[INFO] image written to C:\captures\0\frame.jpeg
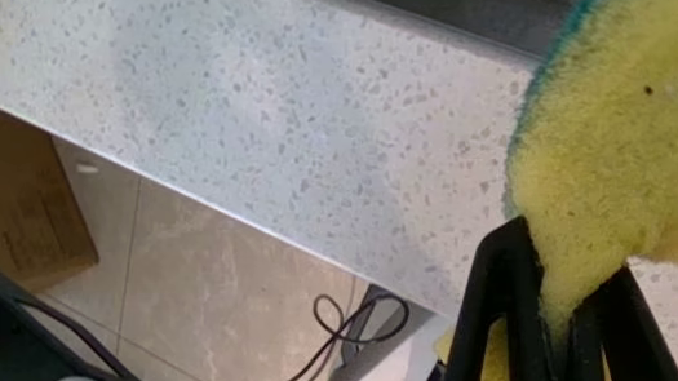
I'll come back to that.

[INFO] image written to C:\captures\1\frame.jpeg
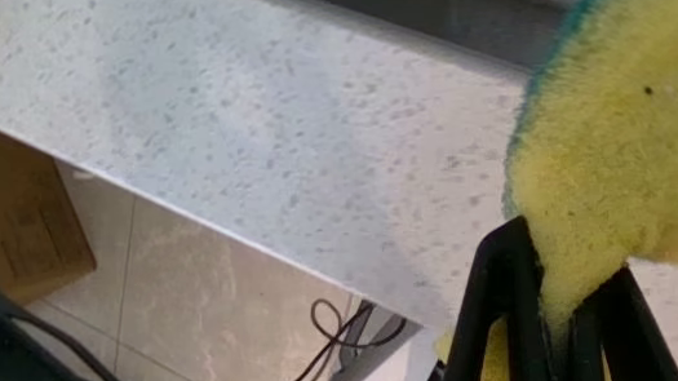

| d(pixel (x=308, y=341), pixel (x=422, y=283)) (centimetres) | 116.8 |
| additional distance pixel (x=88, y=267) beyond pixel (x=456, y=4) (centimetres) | 125.9 |
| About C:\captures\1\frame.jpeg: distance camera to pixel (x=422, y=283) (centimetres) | 31.2 |
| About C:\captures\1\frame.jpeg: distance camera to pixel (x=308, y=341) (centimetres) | 145.4 |
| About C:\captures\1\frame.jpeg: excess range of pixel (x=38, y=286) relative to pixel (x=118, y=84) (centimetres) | 124.7 |
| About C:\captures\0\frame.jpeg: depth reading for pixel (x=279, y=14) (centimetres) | 33.7 |
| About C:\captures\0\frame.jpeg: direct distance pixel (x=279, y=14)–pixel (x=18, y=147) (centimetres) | 148.1 |
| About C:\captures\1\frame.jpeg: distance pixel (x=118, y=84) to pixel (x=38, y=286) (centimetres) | 134.7 |
